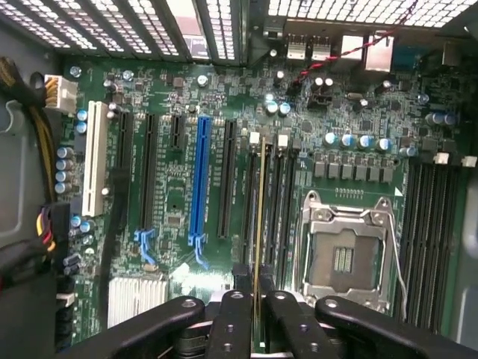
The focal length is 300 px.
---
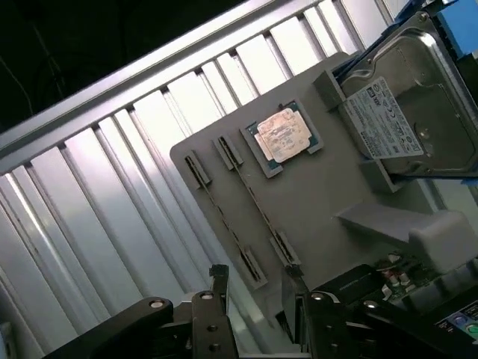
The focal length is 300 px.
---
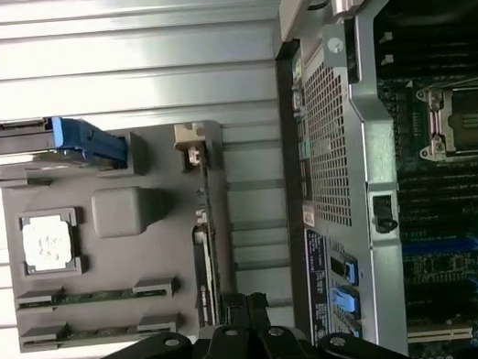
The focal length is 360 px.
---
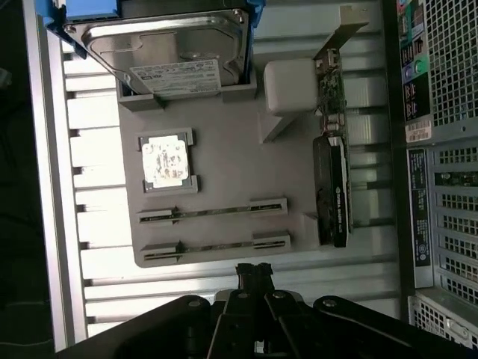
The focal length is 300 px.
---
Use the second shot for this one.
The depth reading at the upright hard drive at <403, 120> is 20.4 centimetres.
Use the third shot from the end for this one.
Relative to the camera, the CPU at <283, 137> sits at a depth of 28.2 centimetres.
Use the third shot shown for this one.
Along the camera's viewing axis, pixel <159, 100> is 35.7 centimetres out.
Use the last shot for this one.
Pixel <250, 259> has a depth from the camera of 31.1 centimetres.
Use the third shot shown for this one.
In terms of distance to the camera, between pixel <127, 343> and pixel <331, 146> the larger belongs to pixel <127, 343>.
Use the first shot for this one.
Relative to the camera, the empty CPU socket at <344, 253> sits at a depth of 23.0 centimetres.
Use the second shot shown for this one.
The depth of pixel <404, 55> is 17.2 centimetres.
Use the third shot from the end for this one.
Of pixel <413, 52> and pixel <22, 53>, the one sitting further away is pixel <22, 53>.
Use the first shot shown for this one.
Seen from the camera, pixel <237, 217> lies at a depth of 23.2 centimetres.
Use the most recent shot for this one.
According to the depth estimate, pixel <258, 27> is 30.9 centimetres from the camera.
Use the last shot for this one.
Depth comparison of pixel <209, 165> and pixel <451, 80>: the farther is pixel <209, 165>.
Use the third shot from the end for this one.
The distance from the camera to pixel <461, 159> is 17.5 centimetres.
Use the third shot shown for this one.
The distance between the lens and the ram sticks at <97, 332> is 33.9 centimetres.
